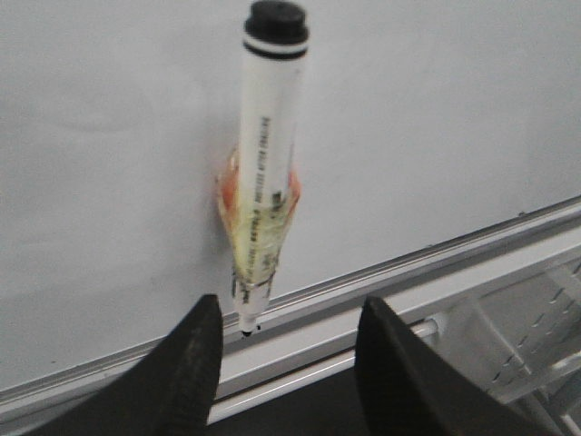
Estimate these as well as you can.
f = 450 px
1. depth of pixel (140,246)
~161 millimetres
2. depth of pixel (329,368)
~304 millimetres
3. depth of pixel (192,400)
~83 millimetres
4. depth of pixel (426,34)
~149 millimetres
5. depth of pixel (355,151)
~172 millimetres
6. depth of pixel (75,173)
~132 millimetres
